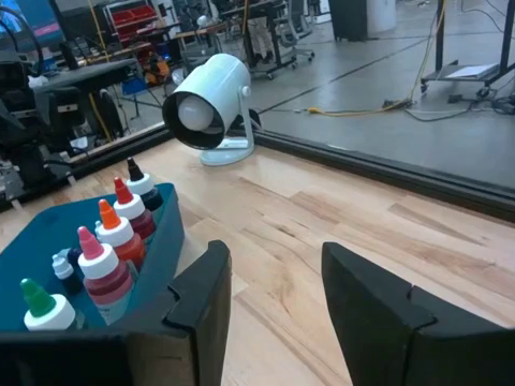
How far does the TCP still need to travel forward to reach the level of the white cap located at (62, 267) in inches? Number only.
9.0
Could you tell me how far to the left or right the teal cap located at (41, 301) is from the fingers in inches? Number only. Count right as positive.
-5.4
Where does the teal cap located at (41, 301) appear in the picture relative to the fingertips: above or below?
below
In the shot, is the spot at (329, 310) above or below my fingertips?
below
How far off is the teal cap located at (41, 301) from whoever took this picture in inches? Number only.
8.4
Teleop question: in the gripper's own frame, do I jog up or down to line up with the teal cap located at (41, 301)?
down
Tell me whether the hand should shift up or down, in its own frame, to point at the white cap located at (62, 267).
down
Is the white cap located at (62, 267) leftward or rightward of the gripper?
left
